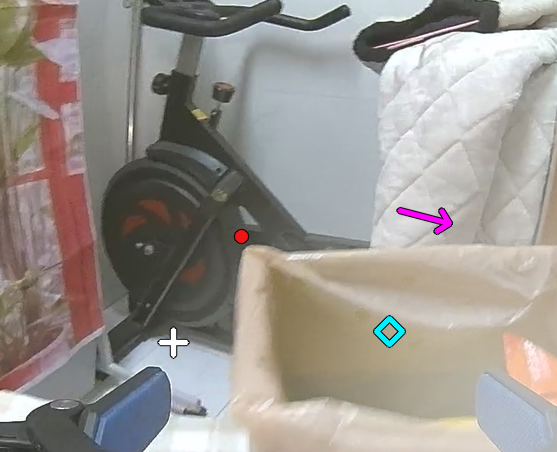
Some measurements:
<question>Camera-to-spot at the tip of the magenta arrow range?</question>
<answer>75.9 centimeters.</answer>
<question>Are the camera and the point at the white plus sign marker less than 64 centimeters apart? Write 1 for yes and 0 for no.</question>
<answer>0</answer>
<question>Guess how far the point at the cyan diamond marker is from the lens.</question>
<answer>37.9 centimeters.</answer>
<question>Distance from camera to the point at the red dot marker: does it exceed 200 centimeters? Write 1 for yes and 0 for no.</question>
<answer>0</answer>
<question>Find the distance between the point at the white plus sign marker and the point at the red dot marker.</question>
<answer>40.9 centimeters.</answer>
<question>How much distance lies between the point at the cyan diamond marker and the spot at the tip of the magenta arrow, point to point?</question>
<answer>42.8 centimeters.</answer>
